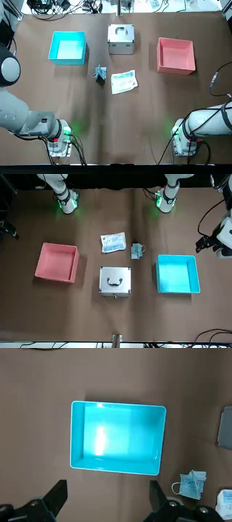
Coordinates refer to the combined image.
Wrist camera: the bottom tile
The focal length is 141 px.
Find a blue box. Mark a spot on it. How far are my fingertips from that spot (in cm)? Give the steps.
Where the fingertips would meet: at (109, 482), depth ≈ 15.6 cm
Blue box: at (116, 468), depth ≈ 52.5 cm
Ahead = object depth − fingertip depth = 52.5 − 15.6 = 36.9 cm
Right of the fingertips ≈ 0.8 cm
Down from the fingertips ≈ 6.7 cm
Distance = √(ahead² + right² + down²) = √(36.9² + 0.8² + 6.7²) = 37.5 cm
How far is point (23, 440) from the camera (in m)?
0.62
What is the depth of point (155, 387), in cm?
55.6
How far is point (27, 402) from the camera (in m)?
0.60
